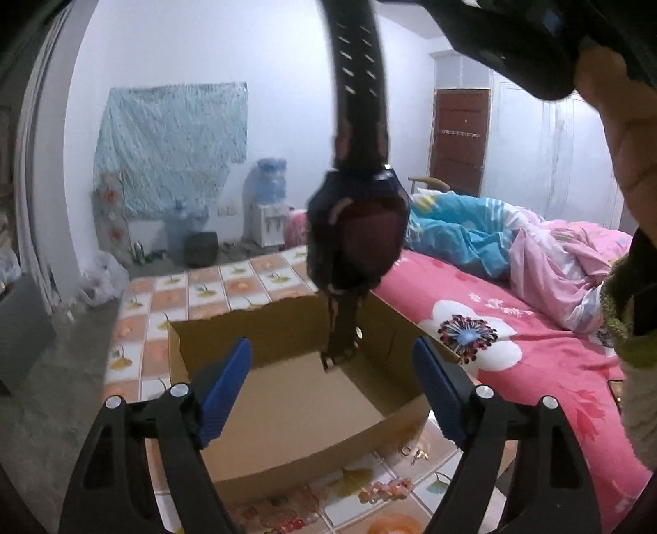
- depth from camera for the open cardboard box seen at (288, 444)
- The depth is 26.0 centimeters.
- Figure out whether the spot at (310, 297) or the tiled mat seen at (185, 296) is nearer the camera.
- That's the spot at (310, 297).
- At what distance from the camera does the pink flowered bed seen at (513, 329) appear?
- That's 42.6 centimeters.
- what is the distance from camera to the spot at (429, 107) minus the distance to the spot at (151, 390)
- The spot at (429, 107) is farther by 224.3 centimeters.
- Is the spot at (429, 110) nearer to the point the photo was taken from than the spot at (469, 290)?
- nope
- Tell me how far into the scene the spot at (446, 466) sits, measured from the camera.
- Maybe 22.7 centimeters.
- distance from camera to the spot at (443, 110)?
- It's 246.7 centimeters away.
